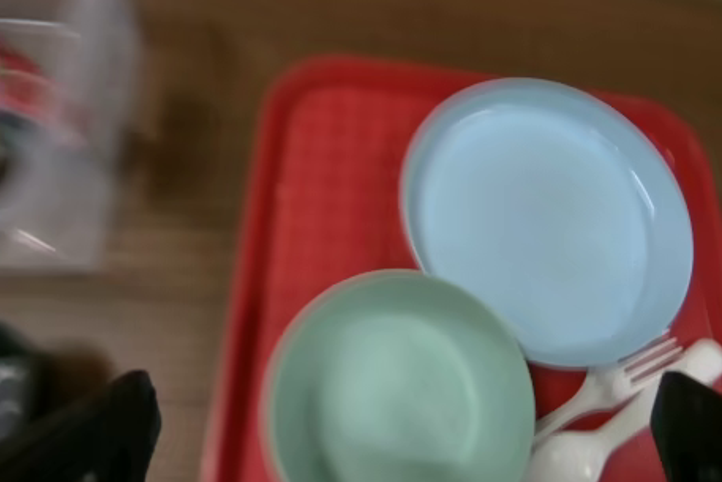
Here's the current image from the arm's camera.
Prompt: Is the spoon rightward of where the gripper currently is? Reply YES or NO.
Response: YES

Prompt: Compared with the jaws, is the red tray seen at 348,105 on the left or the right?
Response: left

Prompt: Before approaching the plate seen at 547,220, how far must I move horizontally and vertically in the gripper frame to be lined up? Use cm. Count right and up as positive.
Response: (8.7, -7.2)

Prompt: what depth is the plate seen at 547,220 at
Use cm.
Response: 32.4

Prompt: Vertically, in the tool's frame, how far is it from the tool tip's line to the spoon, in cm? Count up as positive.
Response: -15.4

